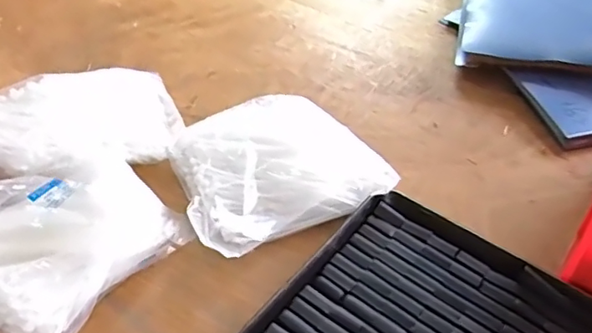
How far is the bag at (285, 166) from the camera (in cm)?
57.9
